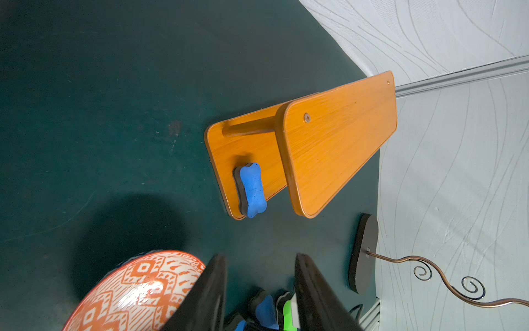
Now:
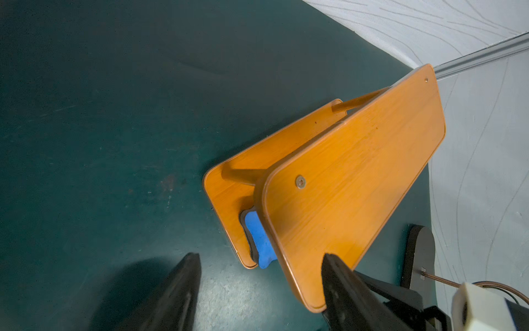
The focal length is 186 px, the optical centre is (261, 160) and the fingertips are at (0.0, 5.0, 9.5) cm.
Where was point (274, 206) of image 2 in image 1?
[290, 128]
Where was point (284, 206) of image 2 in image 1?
[295, 131]
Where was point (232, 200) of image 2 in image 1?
[228, 155]
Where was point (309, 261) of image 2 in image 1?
[309, 178]
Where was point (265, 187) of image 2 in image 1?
[286, 111]
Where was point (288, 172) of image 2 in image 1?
[300, 107]
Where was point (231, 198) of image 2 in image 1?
[227, 154]
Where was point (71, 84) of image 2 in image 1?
[98, 13]
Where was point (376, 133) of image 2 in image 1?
[355, 108]
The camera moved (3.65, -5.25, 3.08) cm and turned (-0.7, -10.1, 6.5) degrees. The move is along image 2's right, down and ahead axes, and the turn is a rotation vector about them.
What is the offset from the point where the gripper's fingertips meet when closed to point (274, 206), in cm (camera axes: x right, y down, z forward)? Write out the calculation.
Match in image 1: (290, 128)
Lens distortion: small
Without the rotation = (290, 128) rotated by (0.7, 10.1, -6.5) degrees = (321, 119)
Disparity in y = 119 - 206 = -87 px
Pixels from centre = 119 - 160 = -41 px
Depth = (focal length * move down - pixels from centre * move ahead) / disparity = (186 * (-5.25) - (-41) * 3.08) / (-87) = (-976.5 - (-126.28)) / (-87) = -850.22 / (-87) = 9.8 cm
Right of the camera = (x - centre x) * depth / focal length = (274 - 261) * 9.8 / 186 = 0.7 cm
Down from the camera = (y - centre y) * depth / focal length = (206 - 160) * 9.8 / 186 = 2.4 cm
Offset = (right, down, depth) - fingertips = (0.7, 2.4, 9.8) - (0.0, 5.0, 9.5) = (0.7, -2.6, 0.3) cm
If I closed now, would that point be between the fingertips? no
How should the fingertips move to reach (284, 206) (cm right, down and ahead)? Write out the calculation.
Match in image 1: (295, 131)
Lens distortion: small
Without the rotation = (295, 131) rotated by (0.7, 10.1, -6.5) degrees = (327, 121)
Disparity in y = 121 - 206 = -85 px
Pixels from centre = 121 - 160 = -39 px
Depth = (focal length * move down - pixels from centre * move ahead) / disparity = (186 * (-5.25) - (-39) * 3.08) / (-85) = (-976.5 - (-120.12)) / (-85) = -856.38 / (-85) = 10.1 cm
Right of the camera ≈ 1.3 cm
Down from the camera ≈ 2.3 cm
Offset = (right, down, depth) - fingertips = (1.3, 2.3, 10.1) - (0.0, 5.0, 9.5) = (1.3, -2.7, 0.6) cm
If I closed now, would that point be between the fingertips? no
